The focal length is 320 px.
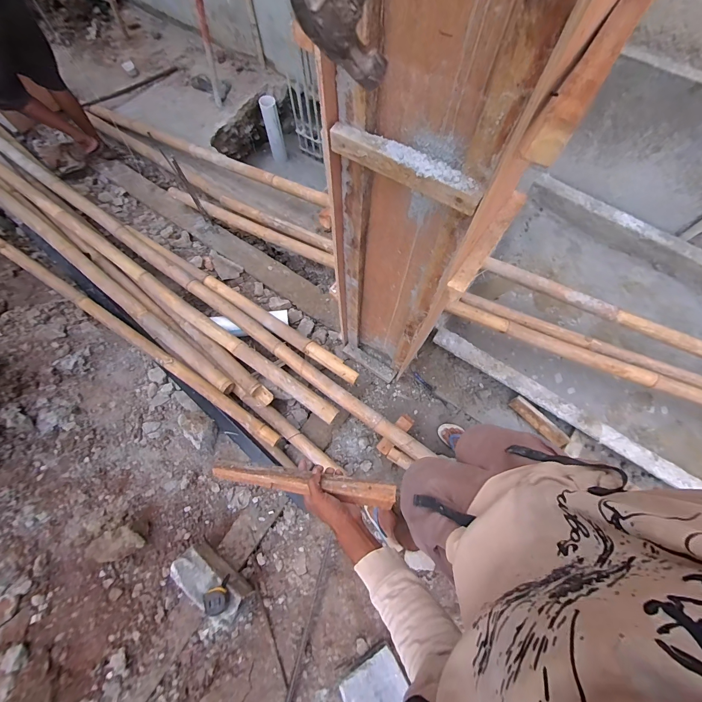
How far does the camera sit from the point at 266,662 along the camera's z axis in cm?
118.2

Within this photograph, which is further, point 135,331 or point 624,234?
point 624,234

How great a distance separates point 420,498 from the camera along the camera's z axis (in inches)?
26.20

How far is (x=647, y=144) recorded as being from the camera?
59.57 inches

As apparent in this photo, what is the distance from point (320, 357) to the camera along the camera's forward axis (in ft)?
4.821

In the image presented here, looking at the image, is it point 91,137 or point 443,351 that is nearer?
point 443,351

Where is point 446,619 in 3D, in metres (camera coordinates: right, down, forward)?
(0.131, 0.370, 0.436)

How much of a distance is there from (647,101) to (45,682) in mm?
3442

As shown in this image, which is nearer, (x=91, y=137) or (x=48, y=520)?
(x=48, y=520)

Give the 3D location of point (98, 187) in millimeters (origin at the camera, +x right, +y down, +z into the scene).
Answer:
(-1683, -1087, 2108)

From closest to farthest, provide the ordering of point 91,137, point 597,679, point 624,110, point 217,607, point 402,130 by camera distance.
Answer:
point 597,679 < point 402,130 < point 217,607 < point 624,110 < point 91,137

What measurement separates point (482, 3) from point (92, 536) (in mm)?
1987

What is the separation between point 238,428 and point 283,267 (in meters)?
0.934

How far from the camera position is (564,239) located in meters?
1.889

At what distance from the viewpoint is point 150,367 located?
1608 millimetres

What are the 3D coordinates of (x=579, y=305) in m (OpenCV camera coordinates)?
(1.063, -0.212, 1.474)

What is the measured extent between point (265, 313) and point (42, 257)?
1.375 metres

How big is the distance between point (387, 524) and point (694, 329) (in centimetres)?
202.2

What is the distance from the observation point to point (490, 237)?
0.743 m

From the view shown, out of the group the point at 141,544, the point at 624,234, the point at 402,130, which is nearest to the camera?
the point at 402,130

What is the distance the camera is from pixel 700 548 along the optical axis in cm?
20.3

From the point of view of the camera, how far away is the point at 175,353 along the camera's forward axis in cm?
150.8

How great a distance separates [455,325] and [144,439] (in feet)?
5.498
